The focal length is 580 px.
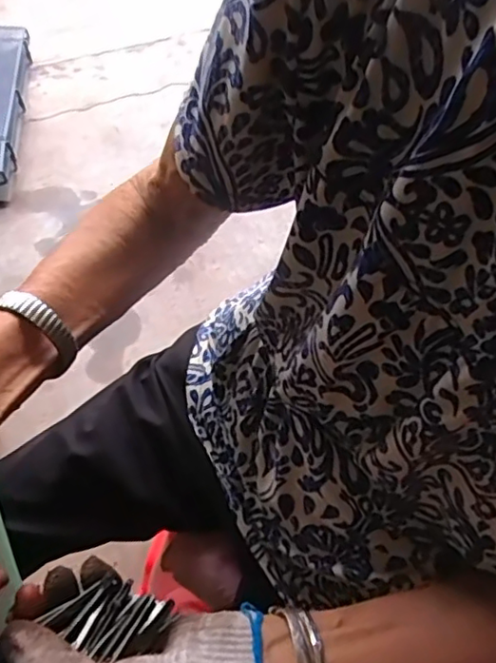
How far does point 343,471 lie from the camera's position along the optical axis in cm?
38.4

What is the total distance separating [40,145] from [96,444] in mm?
1210

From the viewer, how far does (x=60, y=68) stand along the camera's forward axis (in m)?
1.693

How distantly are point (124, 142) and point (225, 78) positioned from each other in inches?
52.22

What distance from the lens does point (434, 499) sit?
339 mm

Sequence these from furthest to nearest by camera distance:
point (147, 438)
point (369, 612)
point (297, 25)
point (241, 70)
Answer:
point (147, 438)
point (369, 612)
point (241, 70)
point (297, 25)

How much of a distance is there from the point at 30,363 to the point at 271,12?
224 mm

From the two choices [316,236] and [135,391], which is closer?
[316,236]

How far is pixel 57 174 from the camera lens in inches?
57.39

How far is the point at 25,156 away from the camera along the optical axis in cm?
147.1

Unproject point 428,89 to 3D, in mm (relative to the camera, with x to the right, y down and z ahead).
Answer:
(66, -88, 214)

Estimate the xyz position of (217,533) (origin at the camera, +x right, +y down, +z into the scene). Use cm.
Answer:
(-2.9, 19.0, 55.1)

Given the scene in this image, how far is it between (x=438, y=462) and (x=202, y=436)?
262mm

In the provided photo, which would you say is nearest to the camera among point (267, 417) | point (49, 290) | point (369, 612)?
point (369, 612)

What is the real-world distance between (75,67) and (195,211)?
1.544 meters

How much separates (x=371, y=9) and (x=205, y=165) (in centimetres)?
12.7

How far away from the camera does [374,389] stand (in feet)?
1.022

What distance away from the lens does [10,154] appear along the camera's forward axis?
143.8 cm

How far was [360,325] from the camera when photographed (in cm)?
27.7

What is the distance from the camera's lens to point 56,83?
65.32 inches

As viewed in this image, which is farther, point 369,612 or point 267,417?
point 267,417

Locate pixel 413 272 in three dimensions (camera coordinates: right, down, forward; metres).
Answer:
(0.069, -0.025, 0.246)

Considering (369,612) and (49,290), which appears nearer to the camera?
(369,612)
